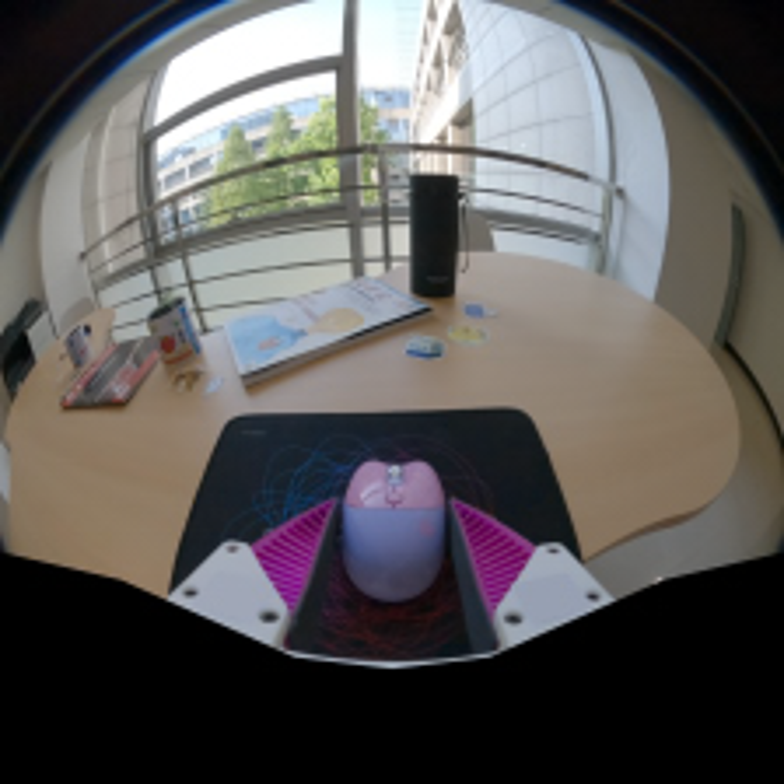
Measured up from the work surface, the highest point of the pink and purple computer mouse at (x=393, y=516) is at 5.0 centimeters.
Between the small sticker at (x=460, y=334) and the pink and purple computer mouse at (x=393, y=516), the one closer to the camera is the pink and purple computer mouse.
